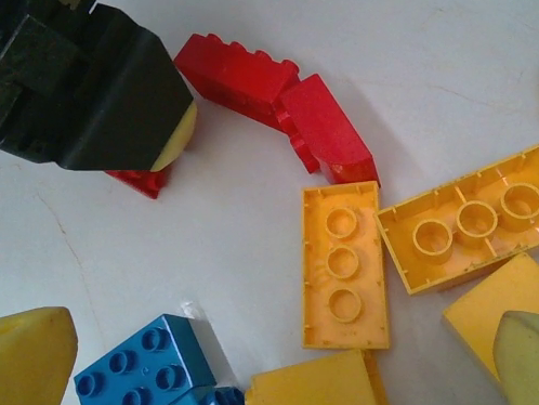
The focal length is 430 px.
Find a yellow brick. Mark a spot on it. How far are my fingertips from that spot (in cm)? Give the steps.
Where the fingertips would meet: at (285, 330), depth ≈ 9.4 cm
Yellow brick: at (344, 303), depth ≈ 16.1 cm
Forward = object depth - fingertip depth = 16.1 - 9.4 = 6.7 cm
Right of the fingertips ≈ 2.3 cm
Down from the fingertips ≈ 1.4 cm
Straight-line distance = √(forward² + right² + down²) = √(6.7² + 2.3² + 1.4²) = 7.2 cm
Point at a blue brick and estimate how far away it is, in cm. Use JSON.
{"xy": [147, 373], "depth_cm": 16.5}
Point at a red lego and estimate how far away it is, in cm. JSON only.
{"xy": [241, 80], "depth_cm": 19.1}
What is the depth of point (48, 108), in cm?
14.9
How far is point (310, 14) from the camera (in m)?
0.235
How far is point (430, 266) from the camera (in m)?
0.150
